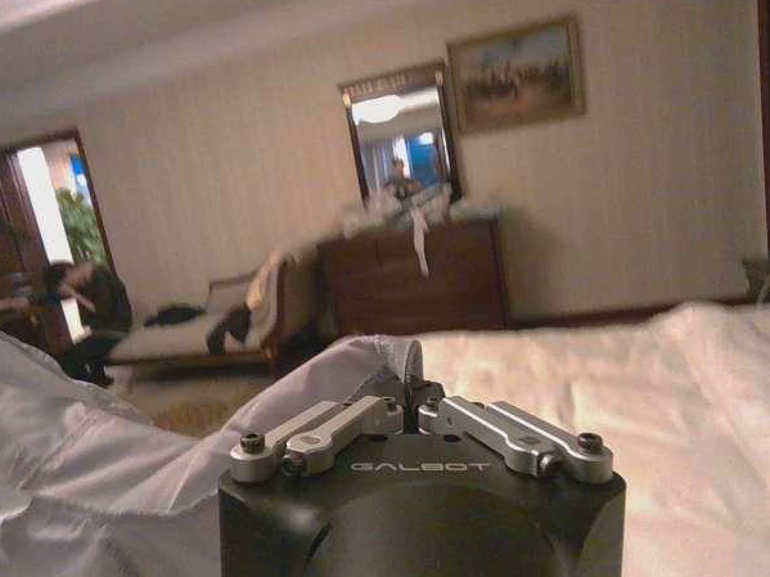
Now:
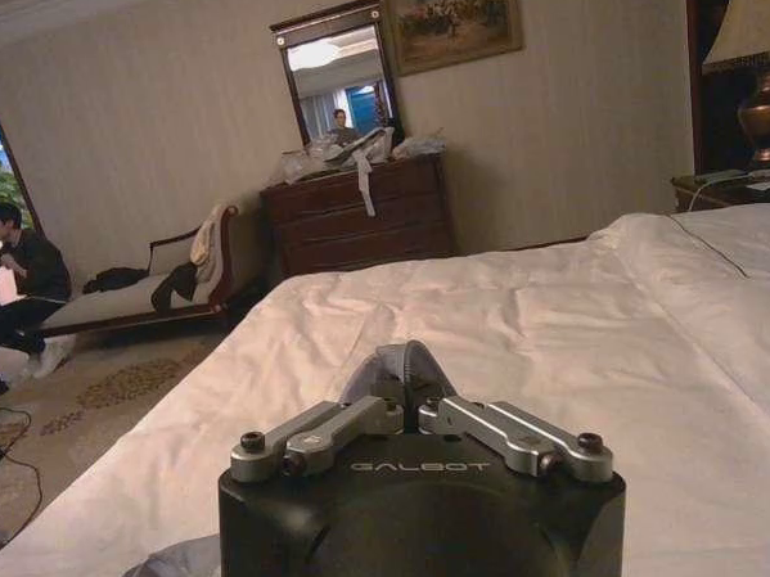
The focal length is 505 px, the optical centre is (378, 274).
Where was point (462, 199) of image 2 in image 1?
[516, 259]
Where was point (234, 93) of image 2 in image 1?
[299, 145]
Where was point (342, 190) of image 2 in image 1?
[397, 247]
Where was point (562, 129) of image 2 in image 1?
[624, 194]
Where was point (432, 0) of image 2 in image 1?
[496, 65]
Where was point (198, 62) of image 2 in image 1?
[268, 116]
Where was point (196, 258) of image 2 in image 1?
[251, 303]
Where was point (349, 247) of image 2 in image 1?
[400, 301]
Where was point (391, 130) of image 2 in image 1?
[449, 188]
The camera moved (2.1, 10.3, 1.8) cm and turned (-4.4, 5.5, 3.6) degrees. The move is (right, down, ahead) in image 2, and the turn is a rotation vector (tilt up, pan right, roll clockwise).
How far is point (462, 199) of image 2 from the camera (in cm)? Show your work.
In image 1: (516, 259)
Lens distortion: small
Without the rotation = (516, 259) rotated by (4.4, -5.5, -3.6) degrees = (463, 214)
Shift in y = 214 - 199 = 15 px
Pixels from centre = 214 - 274 = -60 px
Depth = (focal length * move down - pixels from centre * move ahead) / shift = (505 * 10.3 - (-60) * 1.8) / 15 = (5201.5 - (-108)) / 15 = 5309.5 / 15 = 354.0 cm
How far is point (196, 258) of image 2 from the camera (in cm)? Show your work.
In image 1: (251, 303)
Lens distortion: small
Without the rotation = (251, 303) rotated by (4.4, -5.5, -3.6) degrees = (199, 274)
Shift in y = 274 - 258 = 16 px
Pixels from centre = 274 - 274 = 0 px
Depth = (focal length * move down - pixels from centre * move ahead) / shift = (505 * 10.3 - 0 * 1.8) / 16 = (5201.5 - 0) / 16 = 5201.5 / 16 = 325.1 cm
